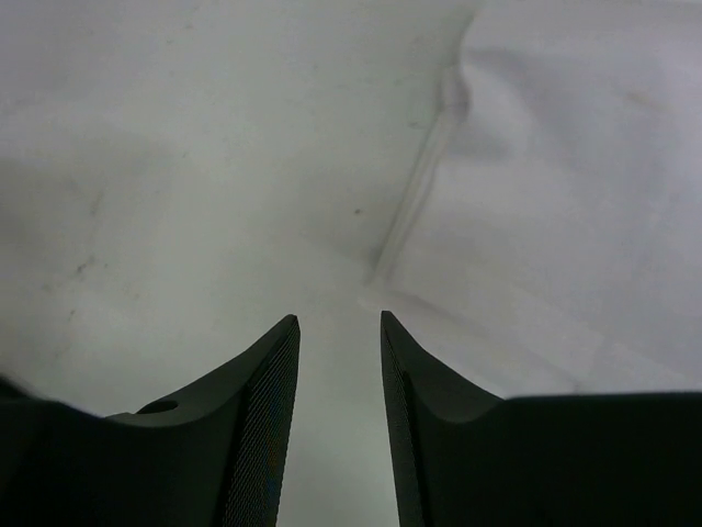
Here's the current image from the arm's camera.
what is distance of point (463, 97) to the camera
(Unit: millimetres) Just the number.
189
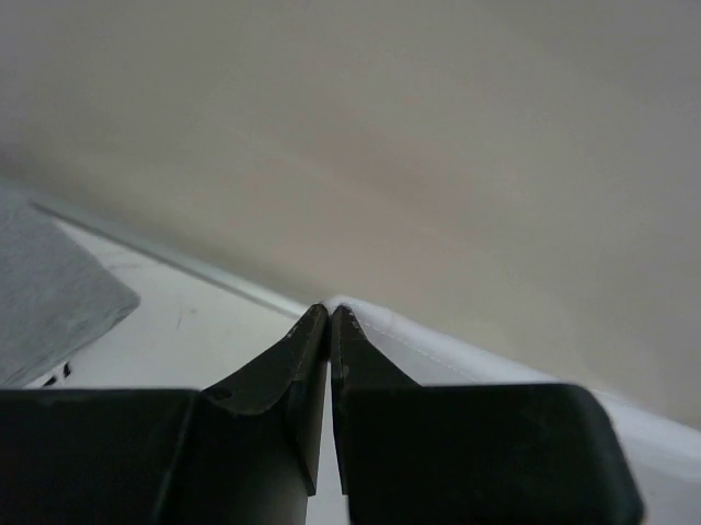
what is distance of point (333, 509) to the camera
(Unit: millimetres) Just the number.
485
